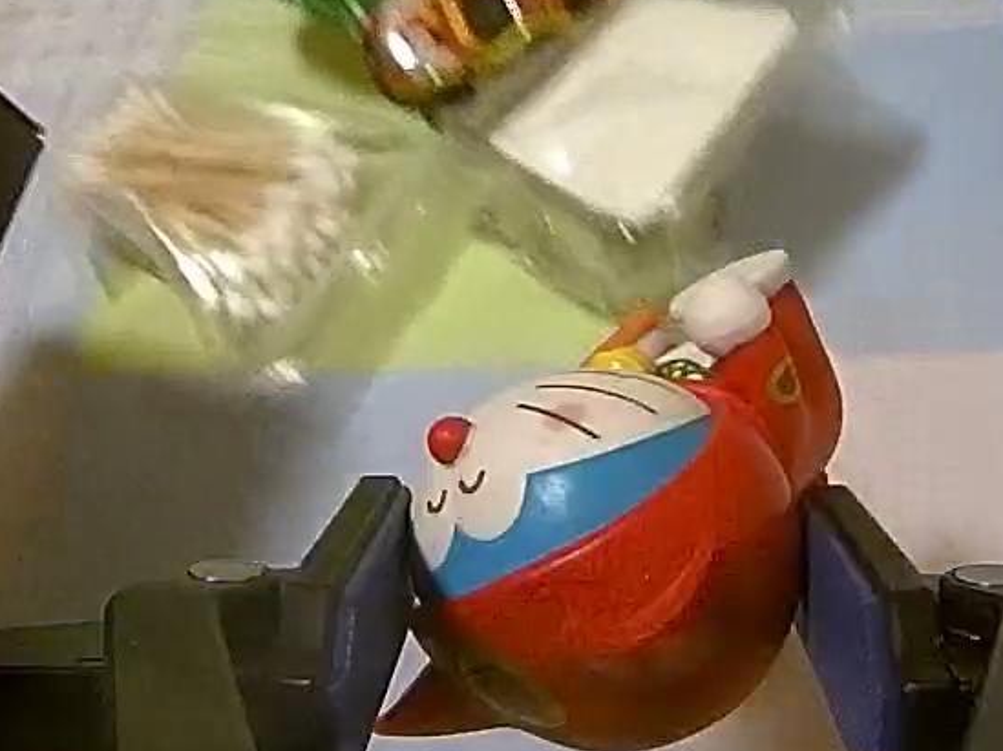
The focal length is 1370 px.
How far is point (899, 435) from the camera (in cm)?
26.4
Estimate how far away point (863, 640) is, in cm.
10.4
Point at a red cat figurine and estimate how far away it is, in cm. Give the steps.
Position in the image: (612, 519)
Opposite edges: (423, 469), (801, 525)
Apparent span = sqrt((801 - 423)^2 + (525 - 469)^2) = 382 px
Actual span ≈ 3.7 cm
Distance = focal length * actual span / apparent span = 1370 * 3.7 / 382 = 13.3 cm
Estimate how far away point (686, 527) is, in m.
0.12
